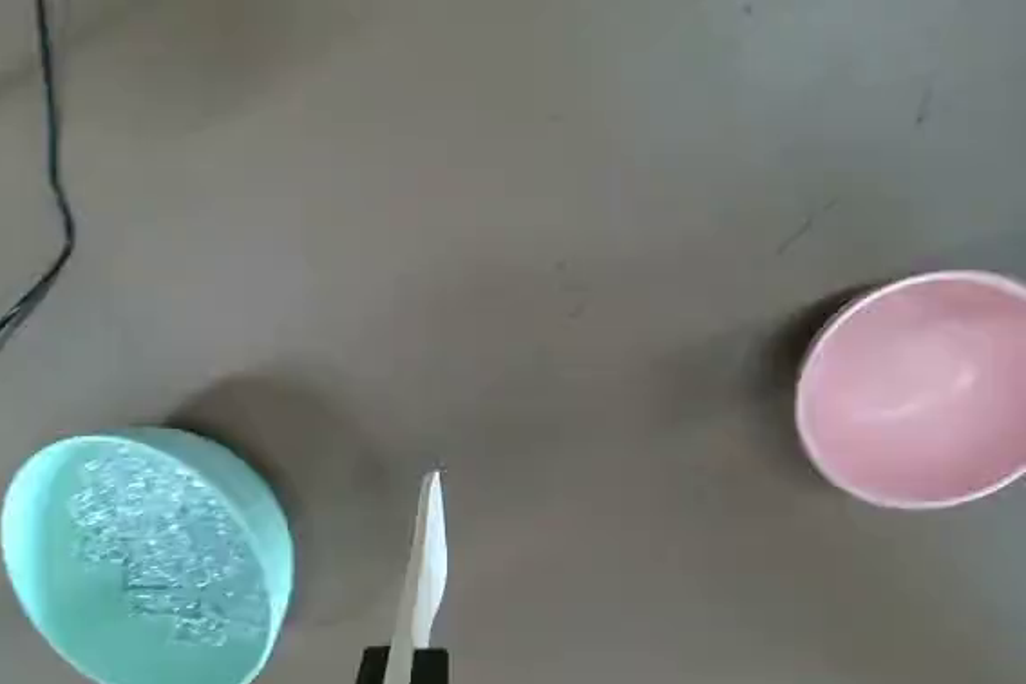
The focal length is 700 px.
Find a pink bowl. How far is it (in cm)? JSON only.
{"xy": [911, 402], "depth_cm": 37.9}
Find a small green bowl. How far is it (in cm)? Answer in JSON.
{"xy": [78, 610], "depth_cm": 49.2}
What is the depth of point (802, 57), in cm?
35.1
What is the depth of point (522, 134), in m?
0.394
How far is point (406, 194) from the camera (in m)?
0.420
